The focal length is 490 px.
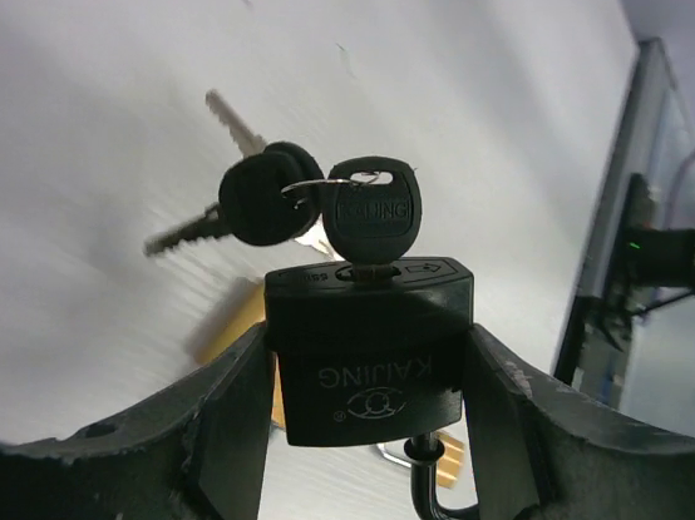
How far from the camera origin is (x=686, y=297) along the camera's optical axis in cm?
47.4

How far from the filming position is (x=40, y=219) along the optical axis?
0.170 meters

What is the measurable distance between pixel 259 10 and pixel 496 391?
20.0 cm

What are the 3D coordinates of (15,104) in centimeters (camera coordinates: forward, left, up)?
(16.6, 10.8, 5.1)

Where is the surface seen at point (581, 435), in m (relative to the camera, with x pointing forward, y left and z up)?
(0.063, -0.031, -0.023)

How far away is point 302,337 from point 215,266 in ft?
0.320

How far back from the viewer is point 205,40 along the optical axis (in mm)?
207

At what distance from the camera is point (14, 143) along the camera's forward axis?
0.165 m

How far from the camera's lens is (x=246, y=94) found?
0.720ft

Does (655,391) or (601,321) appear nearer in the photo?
(601,321)

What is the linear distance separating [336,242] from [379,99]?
0.167 m

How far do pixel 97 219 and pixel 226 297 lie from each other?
59 mm

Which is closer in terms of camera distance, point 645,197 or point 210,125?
point 210,125

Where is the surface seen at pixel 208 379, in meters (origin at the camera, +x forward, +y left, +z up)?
(0.099, 0.028, -0.024)

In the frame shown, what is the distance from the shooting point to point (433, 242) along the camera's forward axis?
11.86 inches

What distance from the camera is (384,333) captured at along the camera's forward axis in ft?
0.409

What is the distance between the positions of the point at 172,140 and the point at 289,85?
65 mm

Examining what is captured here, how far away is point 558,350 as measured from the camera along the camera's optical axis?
0.415m

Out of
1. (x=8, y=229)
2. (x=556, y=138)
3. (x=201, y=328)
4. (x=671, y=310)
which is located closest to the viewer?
(x=8, y=229)

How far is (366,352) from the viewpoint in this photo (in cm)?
12.5

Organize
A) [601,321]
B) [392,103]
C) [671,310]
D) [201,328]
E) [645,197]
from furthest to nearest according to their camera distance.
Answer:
[671,310]
[645,197]
[601,321]
[392,103]
[201,328]

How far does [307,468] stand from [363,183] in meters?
0.169
